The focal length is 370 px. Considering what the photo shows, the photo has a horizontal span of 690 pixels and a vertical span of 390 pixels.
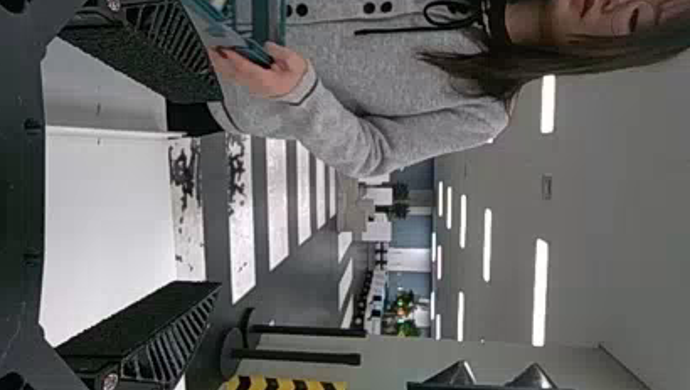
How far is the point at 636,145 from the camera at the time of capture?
2391 millimetres

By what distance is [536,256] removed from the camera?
412.9 cm

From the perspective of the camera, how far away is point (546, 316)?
12.547 ft

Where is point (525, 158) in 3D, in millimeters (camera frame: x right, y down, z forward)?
(2258, -453, 4497)

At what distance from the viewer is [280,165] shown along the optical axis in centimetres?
350.6

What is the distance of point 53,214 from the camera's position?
1.336ft

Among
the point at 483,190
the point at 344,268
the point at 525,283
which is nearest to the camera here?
the point at 525,283

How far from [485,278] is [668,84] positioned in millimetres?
4852

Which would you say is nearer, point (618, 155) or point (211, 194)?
point (211, 194)

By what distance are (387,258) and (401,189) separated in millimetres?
3013

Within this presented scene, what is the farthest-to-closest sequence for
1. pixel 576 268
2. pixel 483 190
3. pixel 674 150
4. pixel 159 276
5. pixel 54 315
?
pixel 483 190
pixel 576 268
pixel 674 150
pixel 159 276
pixel 54 315

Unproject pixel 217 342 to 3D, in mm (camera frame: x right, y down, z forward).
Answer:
(-806, 937, 2330)

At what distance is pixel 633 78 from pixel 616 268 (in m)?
1.344

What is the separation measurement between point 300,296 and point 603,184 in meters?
3.204

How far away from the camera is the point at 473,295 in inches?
289.56

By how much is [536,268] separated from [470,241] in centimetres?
381.5

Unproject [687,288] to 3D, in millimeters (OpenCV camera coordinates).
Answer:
(1886, 515, 1970)

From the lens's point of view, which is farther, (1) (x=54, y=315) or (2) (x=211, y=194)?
(2) (x=211, y=194)

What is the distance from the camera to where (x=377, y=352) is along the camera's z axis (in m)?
2.806

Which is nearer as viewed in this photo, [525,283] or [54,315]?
[54,315]

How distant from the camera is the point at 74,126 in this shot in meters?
0.435

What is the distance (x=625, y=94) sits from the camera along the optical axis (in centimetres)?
251.7

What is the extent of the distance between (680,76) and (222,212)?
9.310 feet
